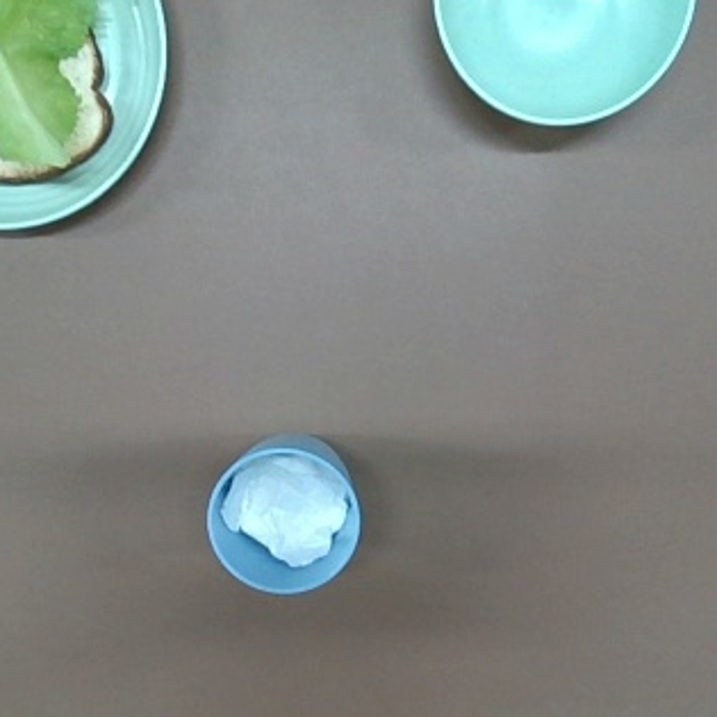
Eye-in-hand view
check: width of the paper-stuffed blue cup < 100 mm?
yes
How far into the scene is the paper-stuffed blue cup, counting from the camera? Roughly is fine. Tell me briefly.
The estimated depth of the paper-stuffed blue cup from the camera is 493 mm.
